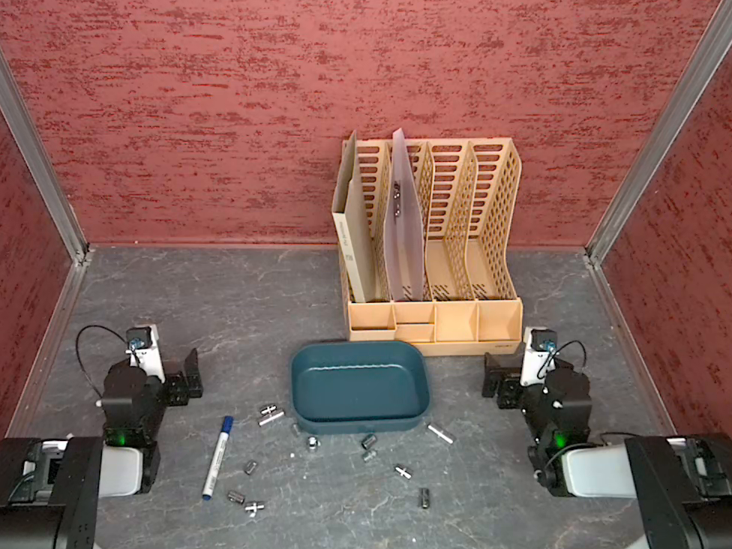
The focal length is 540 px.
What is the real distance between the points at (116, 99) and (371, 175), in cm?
50.0
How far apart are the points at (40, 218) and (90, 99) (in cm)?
27.5
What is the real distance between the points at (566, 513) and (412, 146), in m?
0.692
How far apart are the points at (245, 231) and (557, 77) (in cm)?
69.3
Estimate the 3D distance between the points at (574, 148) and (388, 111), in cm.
38.5
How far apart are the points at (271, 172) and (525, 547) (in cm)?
81.1
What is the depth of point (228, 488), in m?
0.883
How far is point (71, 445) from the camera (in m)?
0.511
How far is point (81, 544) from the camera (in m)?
0.476
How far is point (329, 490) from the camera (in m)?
0.886
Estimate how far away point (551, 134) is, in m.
1.044
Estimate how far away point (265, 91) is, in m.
0.974
